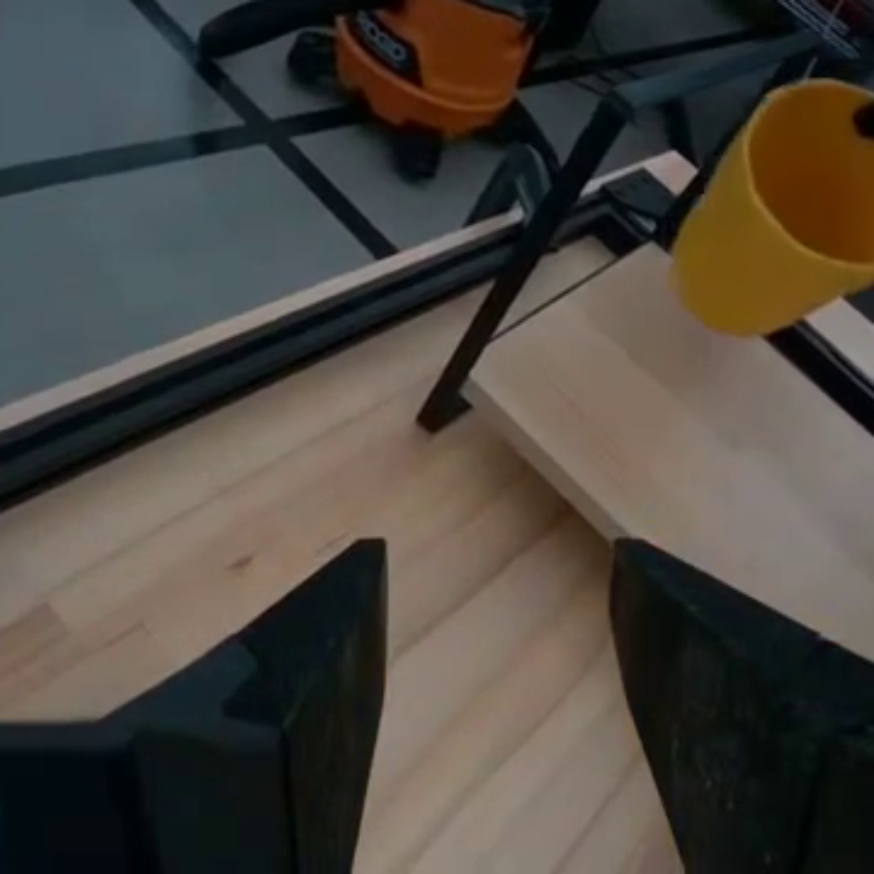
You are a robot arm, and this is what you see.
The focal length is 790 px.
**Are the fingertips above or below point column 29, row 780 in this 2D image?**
Above

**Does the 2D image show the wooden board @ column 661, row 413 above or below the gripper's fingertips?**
Above

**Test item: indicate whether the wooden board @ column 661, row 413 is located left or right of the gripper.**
Right

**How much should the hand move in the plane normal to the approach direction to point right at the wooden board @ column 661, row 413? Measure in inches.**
Right: 3.9 in; down: 2.4 in

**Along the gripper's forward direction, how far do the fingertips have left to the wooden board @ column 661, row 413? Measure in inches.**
10.7 in

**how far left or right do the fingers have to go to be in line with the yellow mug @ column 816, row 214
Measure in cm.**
Right: 17.0 cm

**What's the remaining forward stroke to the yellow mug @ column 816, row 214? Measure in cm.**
29.4 cm

